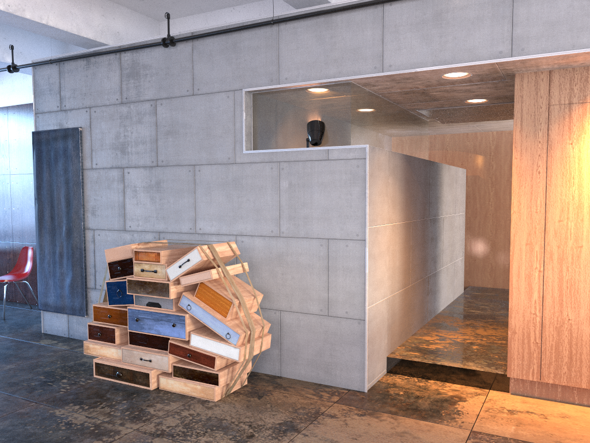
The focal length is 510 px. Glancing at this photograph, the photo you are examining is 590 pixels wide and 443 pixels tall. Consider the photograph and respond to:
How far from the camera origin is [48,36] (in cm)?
558

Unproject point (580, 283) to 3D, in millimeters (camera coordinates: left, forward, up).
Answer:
(-2112, 4085, -407)

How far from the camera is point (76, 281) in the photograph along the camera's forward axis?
6.03 m

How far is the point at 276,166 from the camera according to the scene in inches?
186

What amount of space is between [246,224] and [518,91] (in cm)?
267

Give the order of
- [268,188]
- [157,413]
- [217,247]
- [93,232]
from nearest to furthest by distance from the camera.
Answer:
[157,413] < [217,247] < [268,188] < [93,232]

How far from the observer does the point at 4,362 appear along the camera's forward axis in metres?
5.28

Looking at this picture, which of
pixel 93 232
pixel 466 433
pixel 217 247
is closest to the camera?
pixel 466 433

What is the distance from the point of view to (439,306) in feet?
22.3

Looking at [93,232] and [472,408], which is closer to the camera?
[472,408]

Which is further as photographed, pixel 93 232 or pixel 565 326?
pixel 93 232

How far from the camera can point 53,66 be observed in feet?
19.8

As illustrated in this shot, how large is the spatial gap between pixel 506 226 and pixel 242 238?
5.26 meters

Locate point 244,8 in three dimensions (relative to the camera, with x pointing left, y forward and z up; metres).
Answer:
(0.85, 6.02, 2.64)

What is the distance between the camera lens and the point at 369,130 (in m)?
4.88

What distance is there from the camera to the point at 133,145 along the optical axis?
5542 mm

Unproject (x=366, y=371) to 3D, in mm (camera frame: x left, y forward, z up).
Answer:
(-432, 4448, -1206)

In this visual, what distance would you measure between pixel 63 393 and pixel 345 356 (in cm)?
249

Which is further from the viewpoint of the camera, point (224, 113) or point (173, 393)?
point (224, 113)

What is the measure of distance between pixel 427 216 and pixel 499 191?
9.83 ft

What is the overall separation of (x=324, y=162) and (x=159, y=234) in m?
2.08

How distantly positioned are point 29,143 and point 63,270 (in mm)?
2925

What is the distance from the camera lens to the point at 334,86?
4.54 m
